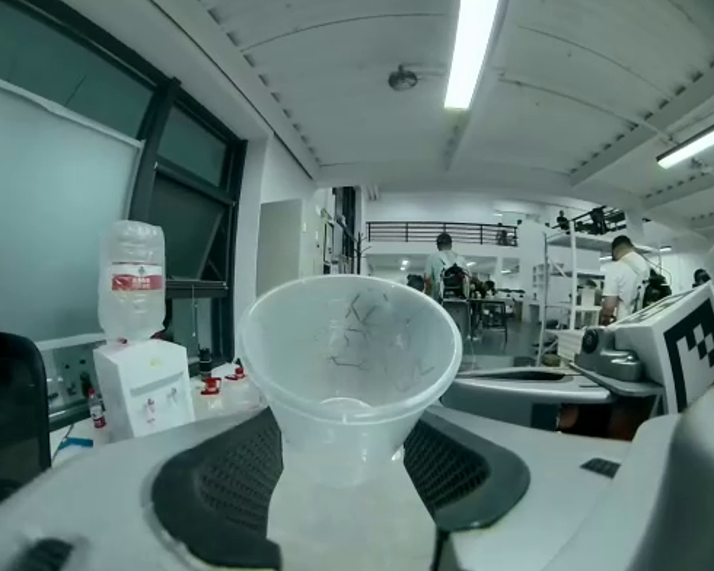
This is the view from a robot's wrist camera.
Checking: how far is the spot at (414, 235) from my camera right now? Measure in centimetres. 581.1
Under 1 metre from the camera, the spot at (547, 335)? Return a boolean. false
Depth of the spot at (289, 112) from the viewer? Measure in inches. 74.4
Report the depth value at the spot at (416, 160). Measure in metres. 2.793
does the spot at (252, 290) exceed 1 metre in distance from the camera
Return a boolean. true
